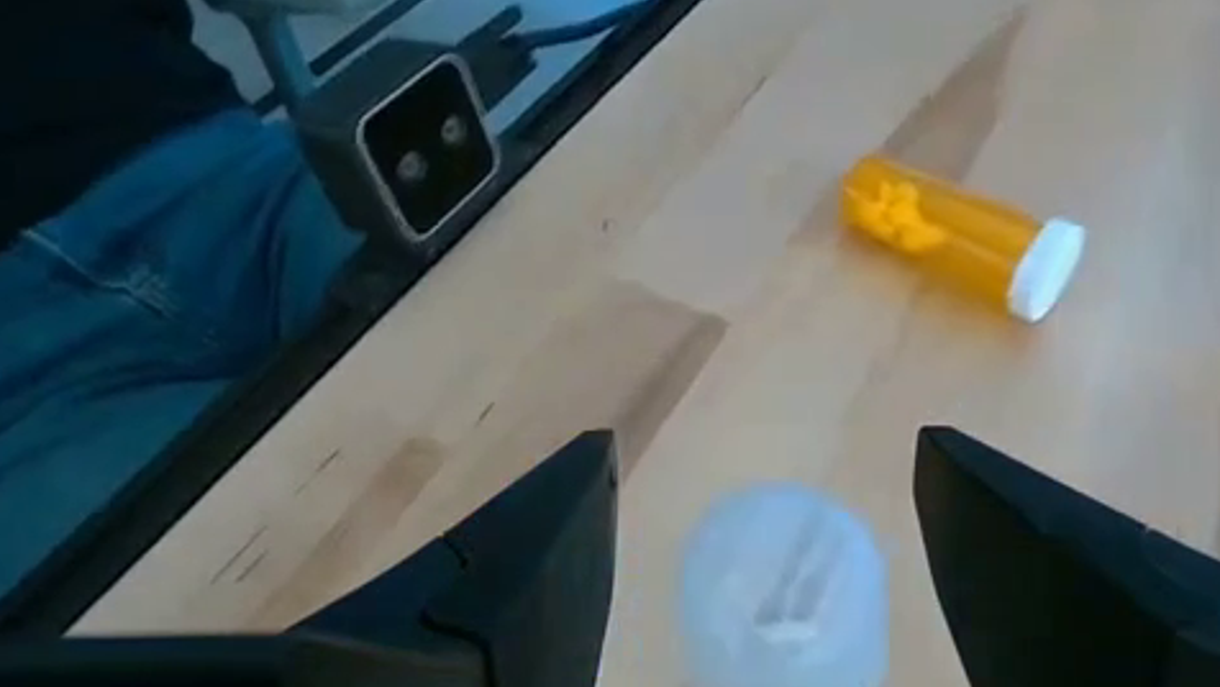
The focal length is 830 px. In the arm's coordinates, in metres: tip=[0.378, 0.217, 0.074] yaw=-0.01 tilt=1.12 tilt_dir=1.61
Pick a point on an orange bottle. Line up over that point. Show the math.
Orange bottle: at (1000, 252)
Going straight down, the gripper lands at: (787, 684)
Error right in the picture ≈ 0.062 m
Error up in the picture ≈ 0.100 m
Picture right, in the arm's axes = (cos(yaw), sin(yaw)) = (cos(-0.01), sin(-0.01)) = (1.000, -0.010)
Picture up, in the arm's axes = (-sin(yaw), cos(yaw)) = (0.010, 1.000)
Move = error right × picture right + error up × picture up = 0.062 × (1.000, -0.010) + 0.100 × (0.010, 1.000) = (0.063, 0.099) m
Target = tip + move = (0.378, 0.217) + (0.063, 0.099) = (0.441, 0.316) m
Distance to move = √(0.063² + 0.099²) = 0.117 m
Lined up to begin with (within 0.02 m)? 0.117 ≥ 0.02, so no
